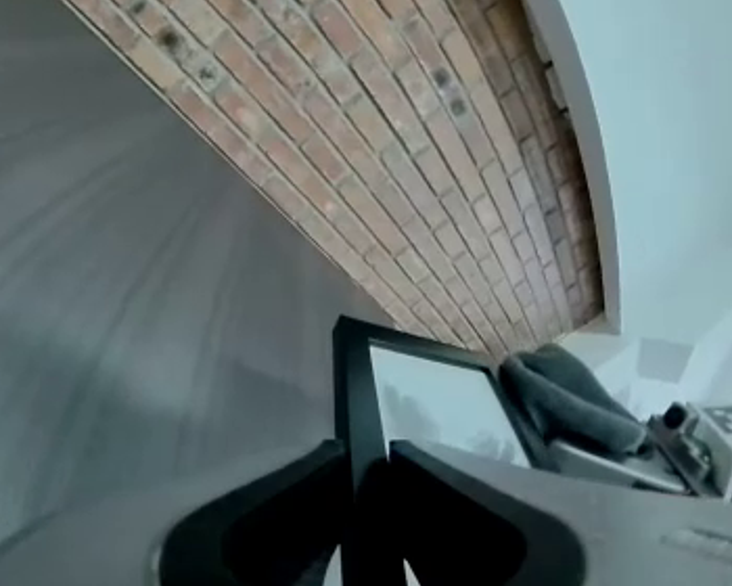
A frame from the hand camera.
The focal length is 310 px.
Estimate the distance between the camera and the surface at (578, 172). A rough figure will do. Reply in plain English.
The surface at (578, 172) lies at roughly 75 centimeters from the camera.
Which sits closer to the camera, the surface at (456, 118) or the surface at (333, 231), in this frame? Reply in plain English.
The nearer to the camera, of the surface at (456, 118) and the surface at (333, 231), is the surface at (456, 118).
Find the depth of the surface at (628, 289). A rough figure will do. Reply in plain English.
The scene depth at the surface at (628, 289) is 89 centimeters.
